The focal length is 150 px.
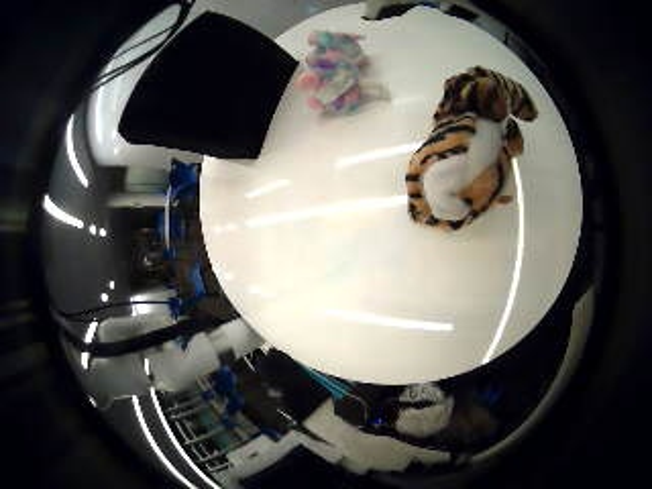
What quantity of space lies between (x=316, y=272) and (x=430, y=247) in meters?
0.15

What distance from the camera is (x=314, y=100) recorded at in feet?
0.53

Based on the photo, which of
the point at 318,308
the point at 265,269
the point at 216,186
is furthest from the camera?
the point at 216,186

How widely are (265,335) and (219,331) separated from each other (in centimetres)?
12.5

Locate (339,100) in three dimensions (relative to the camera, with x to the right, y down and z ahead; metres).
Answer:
(0.020, -0.177, 0.149)

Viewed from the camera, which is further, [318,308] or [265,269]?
[265,269]

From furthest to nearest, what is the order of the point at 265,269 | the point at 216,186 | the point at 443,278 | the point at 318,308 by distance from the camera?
the point at 216,186 > the point at 265,269 > the point at 318,308 > the point at 443,278

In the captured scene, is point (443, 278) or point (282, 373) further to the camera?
point (282, 373)

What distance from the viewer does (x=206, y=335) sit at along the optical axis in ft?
0.86

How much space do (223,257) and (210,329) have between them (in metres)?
0.20

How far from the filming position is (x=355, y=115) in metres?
0.17

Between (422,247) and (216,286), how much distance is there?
2.86 metres

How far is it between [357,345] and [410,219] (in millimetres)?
180

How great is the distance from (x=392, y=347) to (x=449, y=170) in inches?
7.91

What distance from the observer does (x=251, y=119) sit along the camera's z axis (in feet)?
0.74

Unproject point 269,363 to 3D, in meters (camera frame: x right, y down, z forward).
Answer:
(-0.161, 0.372, 0.365)

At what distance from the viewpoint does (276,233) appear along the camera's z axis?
260mm

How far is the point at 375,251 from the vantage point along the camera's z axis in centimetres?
17.1

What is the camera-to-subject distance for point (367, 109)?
0.16 meters

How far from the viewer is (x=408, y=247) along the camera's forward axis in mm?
151

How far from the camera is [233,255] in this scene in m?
0.35

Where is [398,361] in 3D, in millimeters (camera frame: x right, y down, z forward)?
(98, 159, 153)

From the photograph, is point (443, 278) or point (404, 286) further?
point (404, 286)
